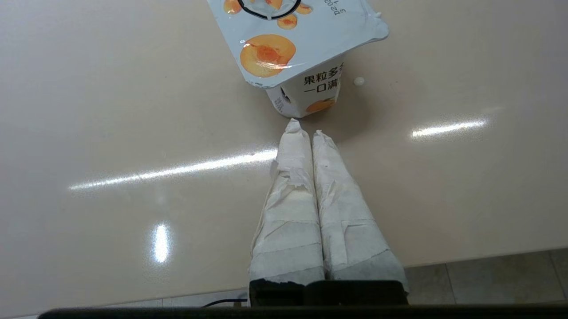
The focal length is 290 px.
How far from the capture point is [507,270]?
946 mm

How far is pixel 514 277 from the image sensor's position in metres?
0.940

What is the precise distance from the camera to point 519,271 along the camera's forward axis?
0.943 m

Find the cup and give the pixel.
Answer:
[317,90]
